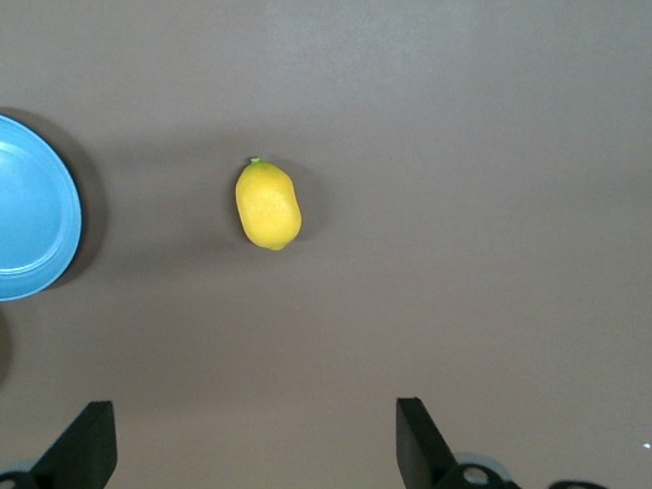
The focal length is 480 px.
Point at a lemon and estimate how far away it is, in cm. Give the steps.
Pixel: (267, 204)
Edge pixels: (255, 158), (279, 249)
Size in the image = sqrt((279 - 255)^2 + (249 - 158)^2) = 94 px
Actual size ≈ 9.2 cm
Distance from the camera = focal length * actual size / size in the image = 480 * 9.2 / 94 = 47.0 cm
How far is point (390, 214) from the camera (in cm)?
51.4
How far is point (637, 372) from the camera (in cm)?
57.6
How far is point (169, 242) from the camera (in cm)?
51.8
